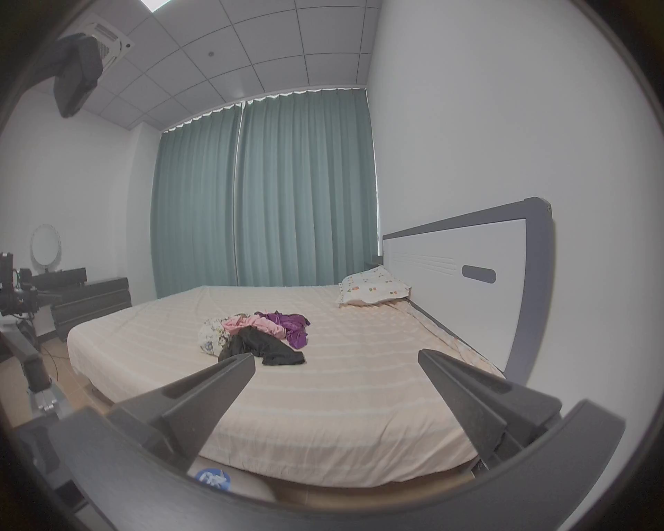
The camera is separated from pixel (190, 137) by 187 cm.
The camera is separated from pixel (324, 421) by 31 cm.
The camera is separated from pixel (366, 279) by 137 cm.
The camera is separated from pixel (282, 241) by 202 cm.
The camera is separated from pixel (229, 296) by 135 cm.
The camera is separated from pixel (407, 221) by 108 cm.
